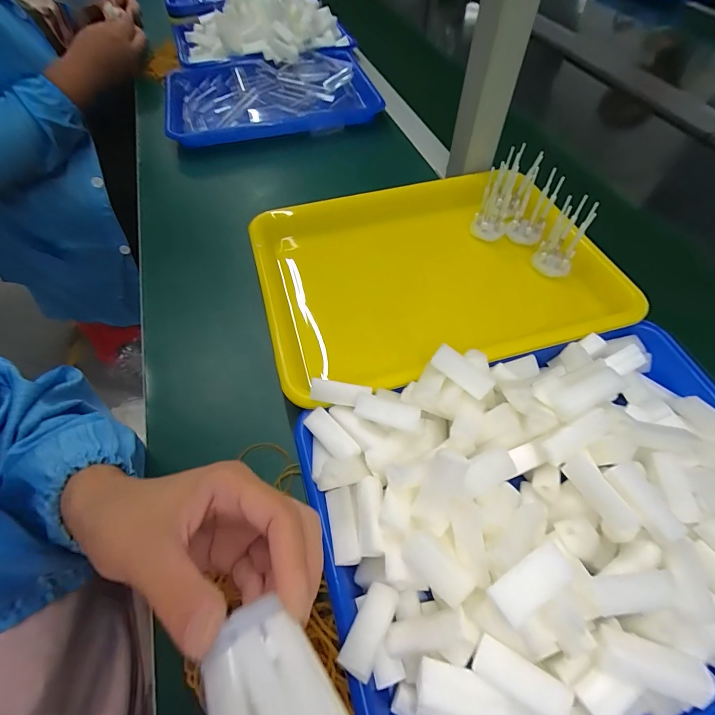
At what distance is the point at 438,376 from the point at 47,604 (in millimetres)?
274

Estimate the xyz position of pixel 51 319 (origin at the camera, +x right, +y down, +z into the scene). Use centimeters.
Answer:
(-87.7, -11.0, 109.6)

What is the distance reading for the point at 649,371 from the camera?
34.1 cm

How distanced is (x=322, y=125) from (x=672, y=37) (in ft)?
4.966

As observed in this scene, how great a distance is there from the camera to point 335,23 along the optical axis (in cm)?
75.3

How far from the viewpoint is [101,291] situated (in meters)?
0.928

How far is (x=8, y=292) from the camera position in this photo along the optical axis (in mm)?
1039

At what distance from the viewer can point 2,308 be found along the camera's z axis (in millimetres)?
1041

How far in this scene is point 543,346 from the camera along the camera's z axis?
323mm

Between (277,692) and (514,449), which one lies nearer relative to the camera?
(277,692)

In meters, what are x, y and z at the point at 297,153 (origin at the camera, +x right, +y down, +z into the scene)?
(-0.093, -0.318, 0.596)

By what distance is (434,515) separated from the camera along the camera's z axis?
9.20 inches

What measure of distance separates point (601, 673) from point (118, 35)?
3.455 ft

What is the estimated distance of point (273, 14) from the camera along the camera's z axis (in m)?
0.733

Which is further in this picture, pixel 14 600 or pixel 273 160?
pixel 273 160

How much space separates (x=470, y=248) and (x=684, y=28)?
5.026 ft

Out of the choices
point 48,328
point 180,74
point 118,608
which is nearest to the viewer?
point 118,608

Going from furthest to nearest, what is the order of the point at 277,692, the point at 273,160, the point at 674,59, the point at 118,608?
the point at 674,59
the point at 273,160
the point at 118,608
the point at 277,692

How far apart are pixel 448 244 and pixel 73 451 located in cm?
45.3

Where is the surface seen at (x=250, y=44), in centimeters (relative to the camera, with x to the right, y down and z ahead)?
(-18.6, -54.7, 66.8)

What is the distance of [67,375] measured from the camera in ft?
1.107

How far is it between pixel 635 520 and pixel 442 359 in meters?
0.148

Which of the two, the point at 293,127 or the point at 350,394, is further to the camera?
the point at 293,127
